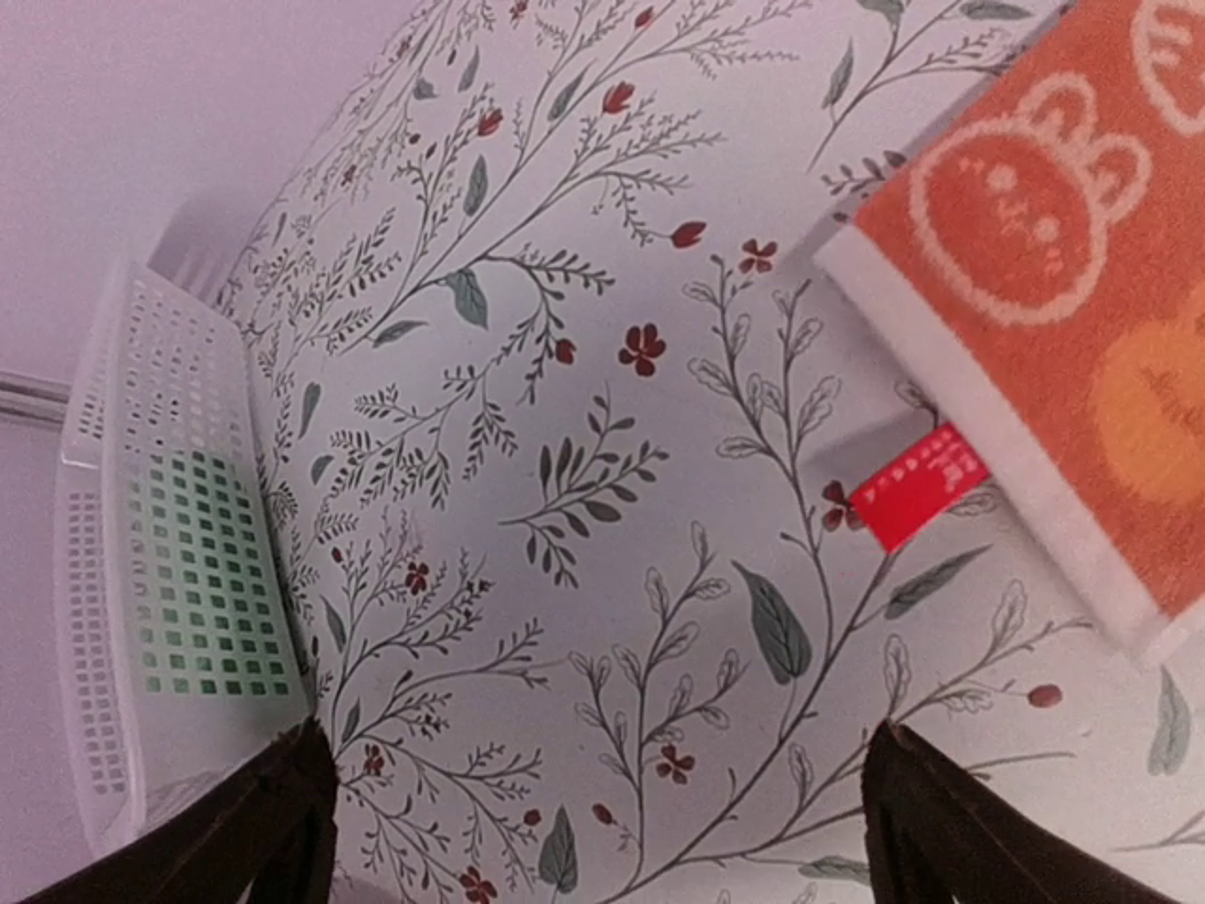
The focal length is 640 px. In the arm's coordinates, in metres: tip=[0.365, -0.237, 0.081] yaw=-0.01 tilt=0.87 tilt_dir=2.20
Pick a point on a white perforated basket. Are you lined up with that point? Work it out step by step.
White perforated basket: pixel (177, 667)
Where the gripper would land if lowered vertically: (771, 694)
Error right in the picture: about -0.216 m
Error up in the picture: about -0.013 m (measured in the arm's xy plane; from this camera angle, the point appears above the landing spot)
Picture right, in the arm's axes = (cos(yaw), sin(yaw)) = (cos(-0.01), sin(-0.01)) = (1.000, -0.010)
Picture up, in the arm's axes = (-sin(yaw), cos(yaw)) = (0.010, 1.000)
Move = error right * picture right + error up * picture up = -0.216 * (1.000, -0.010) + (-0.013) * (0.010, 1.000) = (-0.216, -0.011) m
New position = tip + move = (0.365, -0.237) + (-0.216, -0.011) = (0.149, -0.248) m
Length of the move = sqrt((-0.216)^2 + (-0.011)^2) = 0.216 m
Lined up (within 0.02 m)? 0.216 >= 0.02, so no
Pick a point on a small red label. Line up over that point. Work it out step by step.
Small red label: pixel (938, 469)
Where the gripper would land if lowered vertically: (771, 694)
Error right in the picture: about 0.046 m
Error up in the picture: about 0.052 m
Picture right, in the arm's axes = (cos(yaw), sin(yaw)) = (cos(-0.01), sin(-0.01)) = (1.000, -0.010)
Picture up, in the arm's axes = (-sin(yaw), cos(yaw)) = (0.010, 1.000)
Move = error right * picture right + error up * picture up = 0.046 * (1.000, -0.010) + 0.052 * (0.010, 1.000) = (0.047, 0.052) m
New position = tip + move = (0.365, -0.237) + (0.047, 0.052) = (0.412, -0.185) m
Length of the move = sqrt(0.047^2 + 0.052^2) = 0.070 m
Already lined up (within 0.02 m)? 0.070 >= 0.02, so no
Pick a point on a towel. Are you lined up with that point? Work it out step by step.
Towel: pixel (1027, 262)
Where the gripper would land if lowered vertically: (771, 694)
Error right in the picture: about 0.076 m
Error up in the picture: about 0.096 m
Picture right, in the arm's axes = (cos(yaw), sin(yaw)) = (cos(-0.01), sin(-0.01)) = (1.000, -0.010)
Picture up, in the arm's axes = (-sin(yaw), cos(yaw)) = (0.010, 1.000)
Move = error right * picture right + error up * picture up = 0.076 * (1.000, -0.010) + 0.096 * (0.010, 1.000) = (0.077, 0.095) m
New position = tip + move = (0.365, -0.237) + (0.077, 0.095) = (0.442, -0.142) m
Length of the move = sqrt(0.077^2 + 0.095^2) = 0.122 m
Lined up (within 0.02 m)? 0.122 >= 0.02, so no
